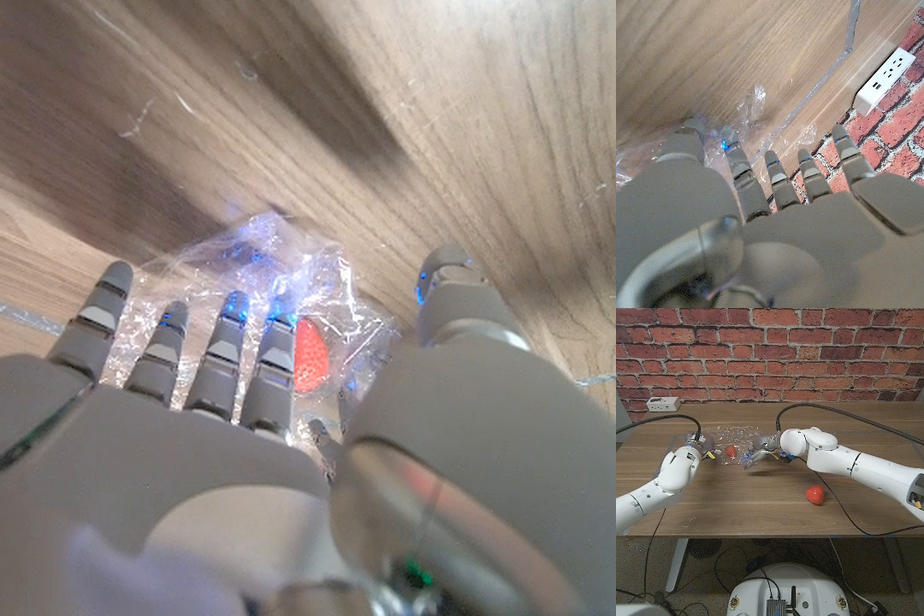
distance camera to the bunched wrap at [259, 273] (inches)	6.9
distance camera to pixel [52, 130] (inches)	4.9
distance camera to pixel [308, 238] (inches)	7.1
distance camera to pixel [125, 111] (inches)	4.9
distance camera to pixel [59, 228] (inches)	6.5
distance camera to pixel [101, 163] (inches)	5.5
